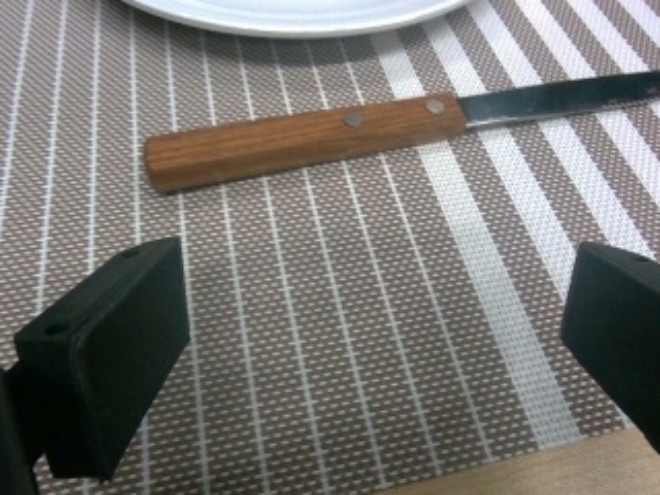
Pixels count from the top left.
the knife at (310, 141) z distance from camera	13 cm
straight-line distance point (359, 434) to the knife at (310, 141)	8 cm
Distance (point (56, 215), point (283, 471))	10 cm
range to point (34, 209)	13 cm
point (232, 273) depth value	12 cm
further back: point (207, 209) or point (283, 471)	point (207, 209)
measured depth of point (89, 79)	16 cm
